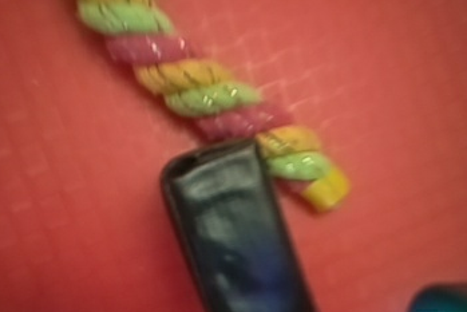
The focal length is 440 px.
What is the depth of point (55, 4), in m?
0.13
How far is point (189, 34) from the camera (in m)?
0.13
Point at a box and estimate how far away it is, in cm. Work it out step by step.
Position in the image: (236, 252)
Edges: (190, 269), (288, 234)
Apparent size = √((288 − 190)² + (269 − 234)²) = 104 px
Actual size ≈ 2.4 cm
Distance from the camera = focal length × actual size ÷ apparent size = 440 × 2.4 ÷ 104 = 10.2 cm
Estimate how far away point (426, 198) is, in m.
0.14
